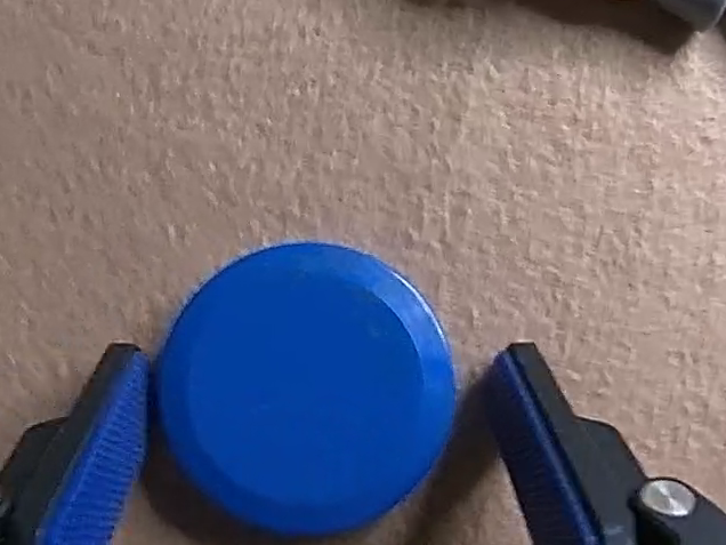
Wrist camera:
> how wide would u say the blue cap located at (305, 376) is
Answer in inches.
1.9 in.
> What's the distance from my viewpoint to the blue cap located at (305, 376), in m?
0.110 m.
